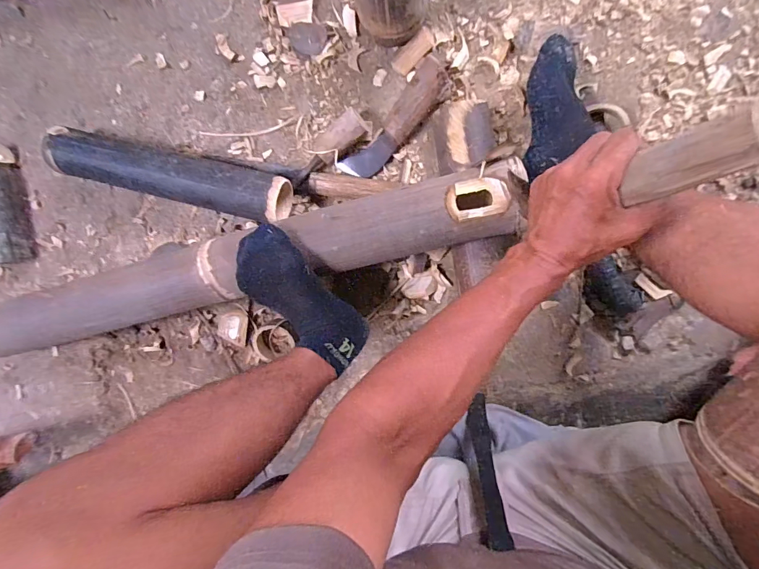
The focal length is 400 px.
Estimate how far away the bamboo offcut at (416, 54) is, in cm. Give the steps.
Opposite edges: (431, 32), (394, 70)
Physical size across the view ≈ 7.6 cm
Apparent size = √((431 - 394)² + (70 - 32)²) = 53 px
Depth = focal length · physical size / apparent size = 400 · 7.6 / 53 = 57.4 cm
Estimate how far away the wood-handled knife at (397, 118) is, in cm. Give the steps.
Opposite edges: (443, 64), (351, 175)
Physical size across the view ≈ 20.5 cm
Apparent size = √((443 - 351)² + (175 - 64)²) = 144 px
Depth = focal length · physical size / apparent size = 400 · 20.5 / 144 = 56.9 cm
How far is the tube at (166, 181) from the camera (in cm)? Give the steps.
Opposite edges: (42, 144), (292, 204)
Physical size across the view ≈ 38.7 cm
Apparent size = √((292 - 42)² + (204 - 144)²) = 257 px
Depth = focal length · physical size / apparent size = 400 · 38.7 / 257 = 60.2 cm
